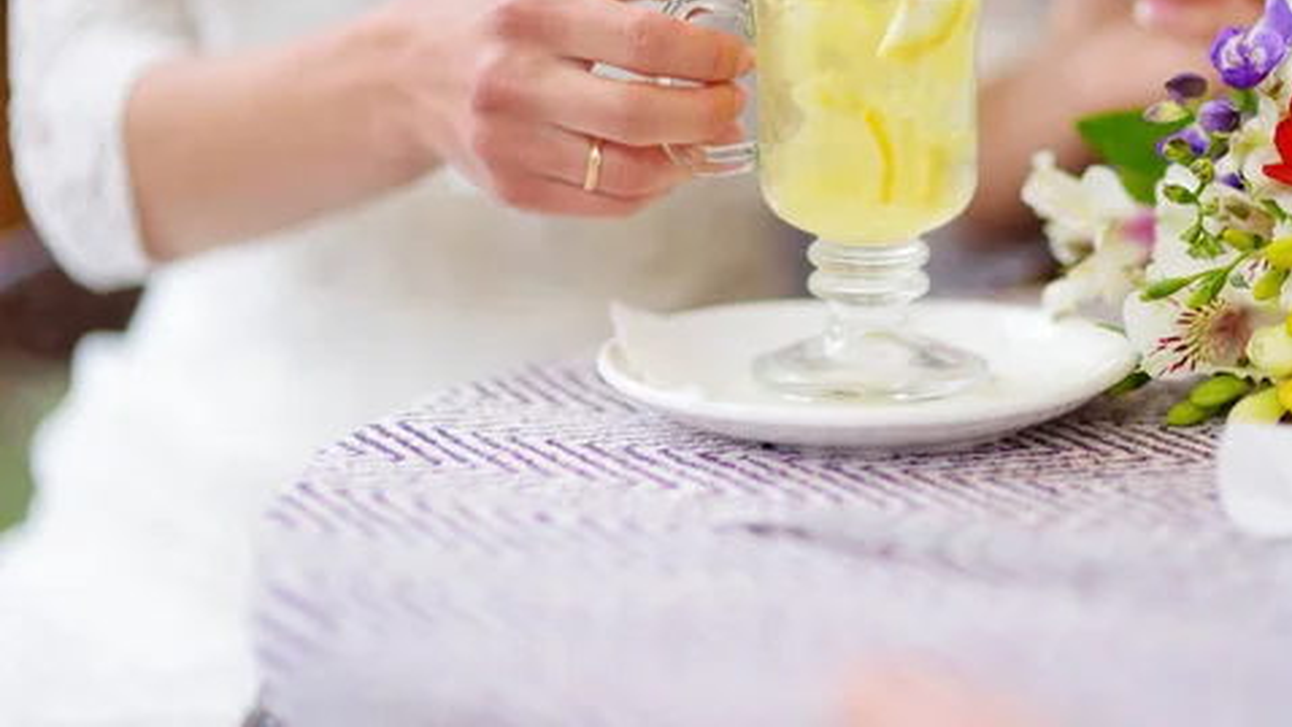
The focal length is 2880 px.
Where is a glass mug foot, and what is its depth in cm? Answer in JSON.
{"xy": [868, 333], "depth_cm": 83.8}
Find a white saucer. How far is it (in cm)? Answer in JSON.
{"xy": [744, 409], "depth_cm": 76.9}
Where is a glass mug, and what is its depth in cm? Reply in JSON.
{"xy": [860, 106], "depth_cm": 82.1}
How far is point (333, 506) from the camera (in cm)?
73.6
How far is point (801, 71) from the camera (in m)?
0.823
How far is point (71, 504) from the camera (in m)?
1.106
